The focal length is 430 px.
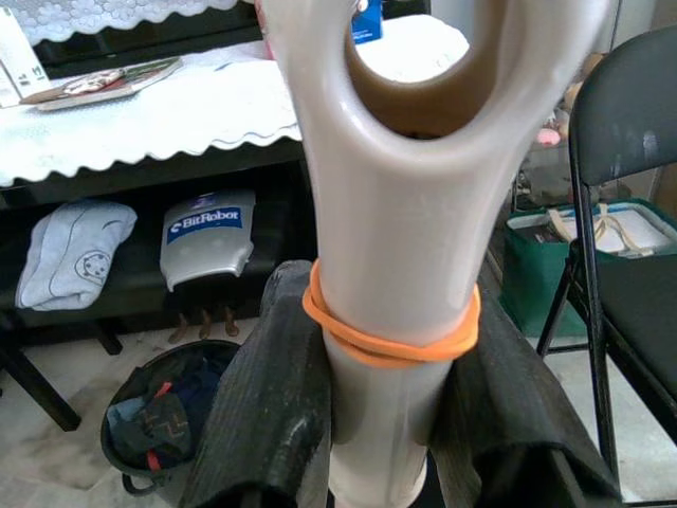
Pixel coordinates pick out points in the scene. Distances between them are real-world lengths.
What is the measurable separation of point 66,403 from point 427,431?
1209 millimetres

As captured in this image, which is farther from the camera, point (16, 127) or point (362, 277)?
point (16, 127)

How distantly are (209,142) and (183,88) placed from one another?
0.278 ft

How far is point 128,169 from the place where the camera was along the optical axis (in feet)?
2.304

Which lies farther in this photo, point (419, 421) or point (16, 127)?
point (16, 127)

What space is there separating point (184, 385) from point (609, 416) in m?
0.677

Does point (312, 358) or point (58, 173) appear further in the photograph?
point (58, 173)

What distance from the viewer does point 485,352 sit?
0.203ft

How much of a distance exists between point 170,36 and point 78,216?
0.391 metres

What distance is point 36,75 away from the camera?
75.9 cm

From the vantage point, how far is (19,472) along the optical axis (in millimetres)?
954

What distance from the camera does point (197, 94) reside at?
636 millimetres

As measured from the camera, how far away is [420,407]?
67 mm

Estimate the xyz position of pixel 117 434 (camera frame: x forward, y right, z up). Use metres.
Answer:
(0.718, -0.376, -0.306)

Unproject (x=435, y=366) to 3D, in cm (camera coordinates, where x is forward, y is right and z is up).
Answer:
(6.1, 1.3, -1.6)

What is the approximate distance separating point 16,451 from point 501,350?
1.304 metres

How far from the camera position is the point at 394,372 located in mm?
60

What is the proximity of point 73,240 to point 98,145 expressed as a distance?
0.208m

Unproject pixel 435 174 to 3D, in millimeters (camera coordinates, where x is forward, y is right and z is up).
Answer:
(54, 12, 10)

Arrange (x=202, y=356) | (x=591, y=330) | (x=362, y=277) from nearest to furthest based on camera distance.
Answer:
(x=362, y=277) < (x=591, y=330) < (x=202, y=356)

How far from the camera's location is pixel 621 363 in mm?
563

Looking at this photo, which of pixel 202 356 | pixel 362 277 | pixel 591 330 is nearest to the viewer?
pixel 362 277

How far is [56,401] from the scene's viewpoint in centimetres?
99.4
